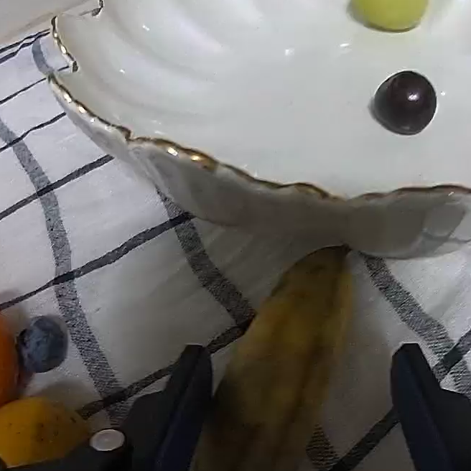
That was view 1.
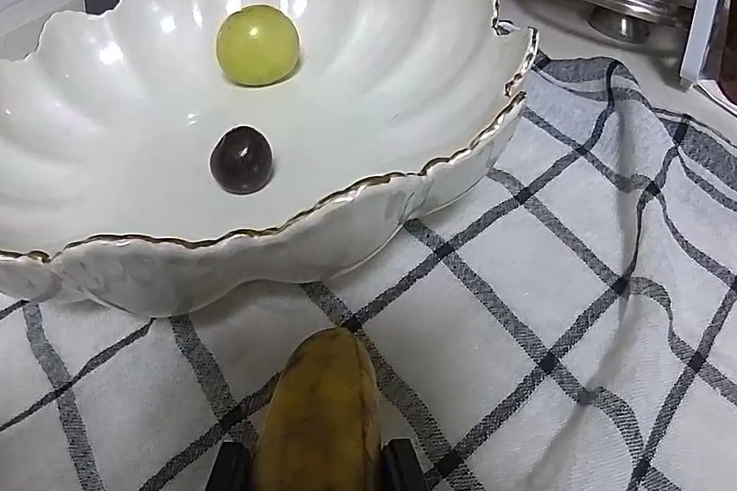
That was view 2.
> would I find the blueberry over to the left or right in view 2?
left
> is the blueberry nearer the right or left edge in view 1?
left
